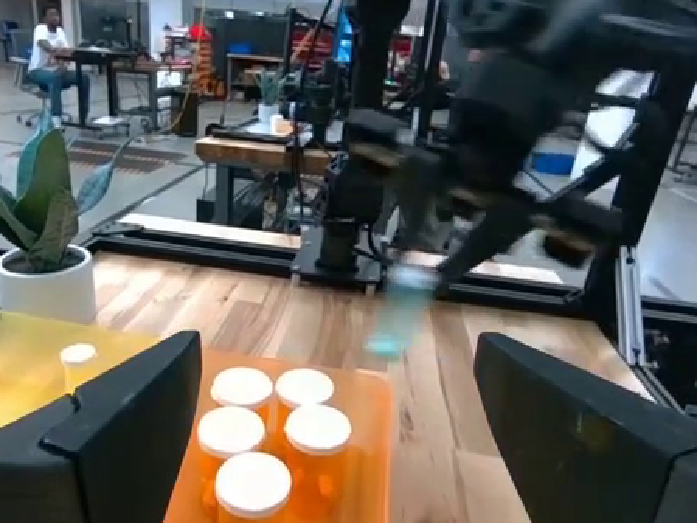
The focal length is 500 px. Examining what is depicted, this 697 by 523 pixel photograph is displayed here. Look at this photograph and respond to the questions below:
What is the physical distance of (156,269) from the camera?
715 millimetres

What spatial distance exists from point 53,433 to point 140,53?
5.485 m

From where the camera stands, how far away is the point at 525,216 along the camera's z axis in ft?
1.118

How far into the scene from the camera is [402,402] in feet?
1.651

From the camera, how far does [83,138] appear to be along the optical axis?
4.567 meters

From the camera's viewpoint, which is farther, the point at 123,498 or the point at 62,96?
the point at 62,96

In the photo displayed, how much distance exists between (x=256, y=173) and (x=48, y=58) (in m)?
4.068

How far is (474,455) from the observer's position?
44.6cm

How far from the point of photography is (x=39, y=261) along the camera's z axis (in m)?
0.511

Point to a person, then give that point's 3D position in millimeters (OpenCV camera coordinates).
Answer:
(45, 50), at (-2907, -2033, 4585)

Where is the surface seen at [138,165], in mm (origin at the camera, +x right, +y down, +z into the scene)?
(-1790, -822, 4156)

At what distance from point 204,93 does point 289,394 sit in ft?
16.377

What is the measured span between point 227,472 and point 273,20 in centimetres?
493.0

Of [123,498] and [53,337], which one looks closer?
[123,498]

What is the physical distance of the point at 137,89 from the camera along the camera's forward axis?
4.966 m

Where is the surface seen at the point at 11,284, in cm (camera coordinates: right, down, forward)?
(-34.9, 2.4, 48.9)

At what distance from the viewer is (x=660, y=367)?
0.726 metres

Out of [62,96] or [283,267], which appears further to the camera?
[62,96]
